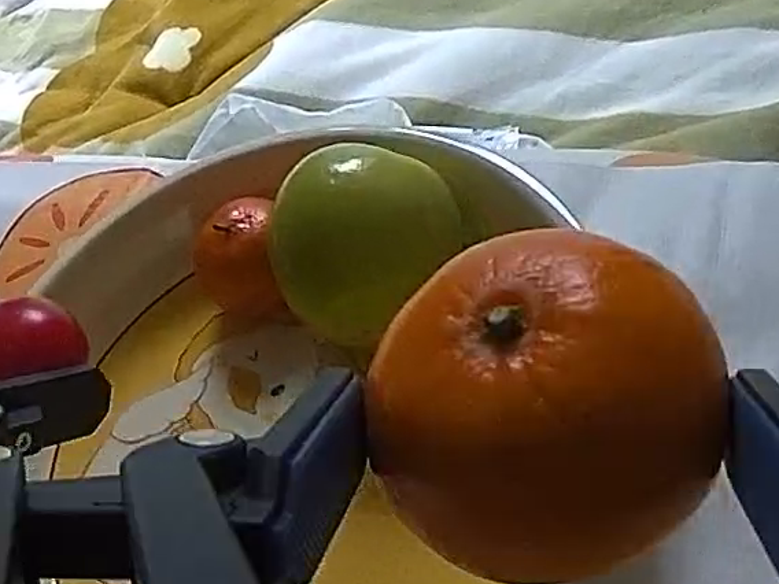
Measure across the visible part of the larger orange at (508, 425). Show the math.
Actual size ≈ 4.6 cm
Endpoints: (389, 494), (704, 315)
Apparent size = √((704 - 389)² + (494 - 315)²) = 362 px
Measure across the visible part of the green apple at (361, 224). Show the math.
Actual size ≈ 5.4 cm
Endpoints: (289, 305), (419, 162)
Apparent size = √((419 - 289)² + (305 - 162)²) = 193 px
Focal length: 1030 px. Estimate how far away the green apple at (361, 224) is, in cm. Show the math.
Depth = focal length · actual size / apparent size = 1030 · 5.4 / 193 = 28.8 cm
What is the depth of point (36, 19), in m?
0.89
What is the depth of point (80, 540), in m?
0.09
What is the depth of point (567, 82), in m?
0.64
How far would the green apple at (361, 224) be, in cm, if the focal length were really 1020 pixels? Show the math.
Depth = focal length · actual size / apparent size = 1020 · 5.4 / 193 = 28.5 cm
